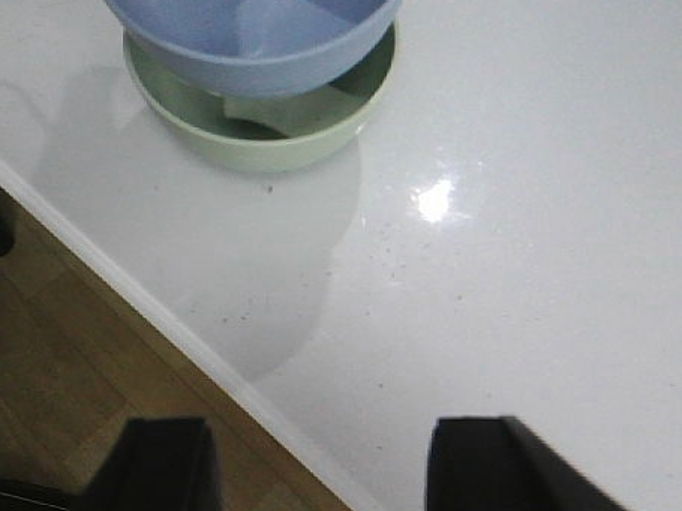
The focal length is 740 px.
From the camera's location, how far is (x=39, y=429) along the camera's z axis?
42.77 inches

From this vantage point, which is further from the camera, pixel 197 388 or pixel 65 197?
pixel 197 388

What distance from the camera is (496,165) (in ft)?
1.320

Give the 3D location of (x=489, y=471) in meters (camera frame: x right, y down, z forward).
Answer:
(0.020, 0.028, 0.098)

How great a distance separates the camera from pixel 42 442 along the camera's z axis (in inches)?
42.42

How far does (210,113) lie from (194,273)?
0.304ft

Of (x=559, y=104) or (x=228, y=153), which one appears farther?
(x=559, y=104)

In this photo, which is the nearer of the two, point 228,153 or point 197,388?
point 228,153

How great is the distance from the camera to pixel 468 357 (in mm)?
351

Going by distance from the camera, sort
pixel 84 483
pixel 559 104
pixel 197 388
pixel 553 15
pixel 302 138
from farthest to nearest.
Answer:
1. pixel 197 388
2. pixel 84 483
3. pixel 553 15
4. pixel 559 104
5. pixel 302 138

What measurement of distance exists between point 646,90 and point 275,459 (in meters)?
0.809

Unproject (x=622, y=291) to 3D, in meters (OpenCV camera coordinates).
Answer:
(0.138, 0.018, 0.372)

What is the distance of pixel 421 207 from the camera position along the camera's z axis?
1.272ft

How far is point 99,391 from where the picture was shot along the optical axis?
1.117 metres

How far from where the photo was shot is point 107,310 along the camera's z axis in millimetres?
1178

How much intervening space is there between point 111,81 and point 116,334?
0.812m

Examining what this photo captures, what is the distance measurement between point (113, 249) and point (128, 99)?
95 millimetres

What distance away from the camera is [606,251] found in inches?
15.03

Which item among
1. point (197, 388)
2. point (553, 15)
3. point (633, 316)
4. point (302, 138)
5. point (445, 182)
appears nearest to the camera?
point (302, 138)

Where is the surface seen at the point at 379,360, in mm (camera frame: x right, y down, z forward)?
(18, 49, 347)

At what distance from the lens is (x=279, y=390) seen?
337mm

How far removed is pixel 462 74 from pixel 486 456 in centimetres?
35.8

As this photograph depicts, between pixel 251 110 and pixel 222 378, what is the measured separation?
0.495ft
